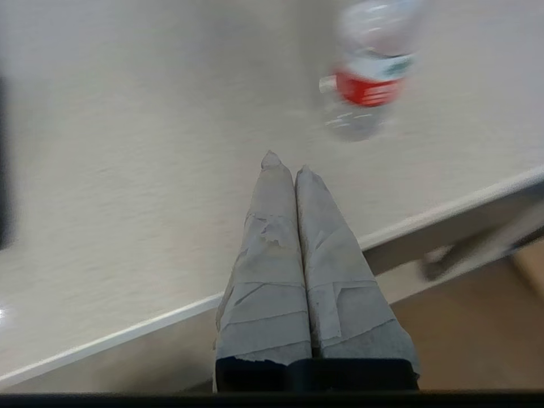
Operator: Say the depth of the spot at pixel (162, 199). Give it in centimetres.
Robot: Roughly 32.8 centimetres.
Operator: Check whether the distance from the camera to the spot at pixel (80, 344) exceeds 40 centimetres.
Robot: no
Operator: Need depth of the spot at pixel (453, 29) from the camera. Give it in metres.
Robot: Maybe 0.415 metres.
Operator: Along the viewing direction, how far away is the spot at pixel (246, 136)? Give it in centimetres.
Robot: 35.7 centimetres or so.
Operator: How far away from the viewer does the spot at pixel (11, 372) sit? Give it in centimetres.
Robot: 28.2 centimetres.
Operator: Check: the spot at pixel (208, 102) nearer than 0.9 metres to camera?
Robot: yes
